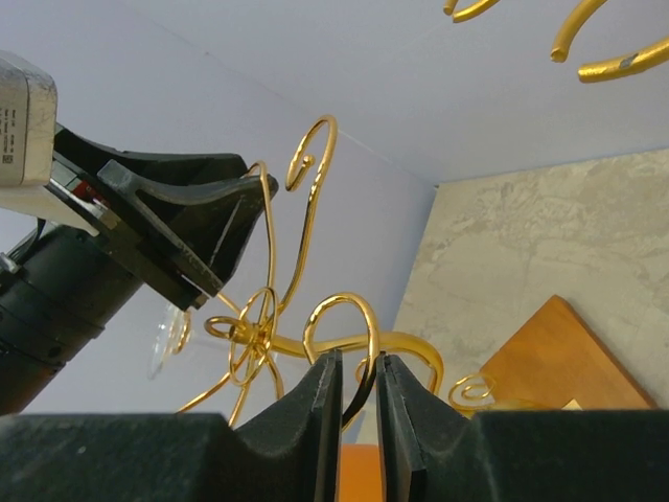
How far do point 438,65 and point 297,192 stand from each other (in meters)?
0.277

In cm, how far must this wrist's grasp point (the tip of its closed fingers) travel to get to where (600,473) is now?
11.8

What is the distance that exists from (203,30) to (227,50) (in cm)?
3.6

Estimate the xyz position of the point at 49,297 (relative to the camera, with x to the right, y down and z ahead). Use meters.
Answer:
(-0.133, 0.022, 0.221)

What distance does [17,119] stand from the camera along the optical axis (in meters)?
0.163

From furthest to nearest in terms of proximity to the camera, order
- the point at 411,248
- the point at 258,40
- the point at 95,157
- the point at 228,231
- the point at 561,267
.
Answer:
the point at 411,248, the point at 258,40, the point at 561,267, the point at 228,231, the point at 95,157

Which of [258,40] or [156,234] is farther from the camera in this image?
[258,40]

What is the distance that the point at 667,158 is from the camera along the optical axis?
1.339 ft

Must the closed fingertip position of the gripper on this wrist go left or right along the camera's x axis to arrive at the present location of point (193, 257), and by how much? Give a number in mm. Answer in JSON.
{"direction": "left", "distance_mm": 84}

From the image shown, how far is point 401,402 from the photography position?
0.292 feet

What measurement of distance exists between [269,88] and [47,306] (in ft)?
1.586

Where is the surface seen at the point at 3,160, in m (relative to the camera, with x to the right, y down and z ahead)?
(-0.115, -0.031, 0.165)

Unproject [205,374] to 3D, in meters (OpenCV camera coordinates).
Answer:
(-0.169, 0.163, 0.609)

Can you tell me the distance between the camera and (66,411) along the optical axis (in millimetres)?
543

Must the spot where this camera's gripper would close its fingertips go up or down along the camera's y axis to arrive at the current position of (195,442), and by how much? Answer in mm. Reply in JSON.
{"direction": "up", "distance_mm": 21}

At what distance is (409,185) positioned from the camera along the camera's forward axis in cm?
73.6

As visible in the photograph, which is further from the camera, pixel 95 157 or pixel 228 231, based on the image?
pixel 228 231

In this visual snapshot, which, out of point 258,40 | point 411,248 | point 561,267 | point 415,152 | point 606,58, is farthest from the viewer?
point 411,248

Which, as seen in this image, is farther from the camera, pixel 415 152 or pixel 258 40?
pixel 415 152

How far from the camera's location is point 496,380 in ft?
1.530

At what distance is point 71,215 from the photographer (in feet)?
0.648

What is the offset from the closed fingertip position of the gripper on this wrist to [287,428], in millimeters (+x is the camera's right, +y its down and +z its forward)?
(-16, -8, -70)

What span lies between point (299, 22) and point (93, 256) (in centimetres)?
35.1

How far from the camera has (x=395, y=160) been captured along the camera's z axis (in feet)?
2.332

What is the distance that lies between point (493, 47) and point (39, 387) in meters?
0.415

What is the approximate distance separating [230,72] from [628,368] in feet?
1.867

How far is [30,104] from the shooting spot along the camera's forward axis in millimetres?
164
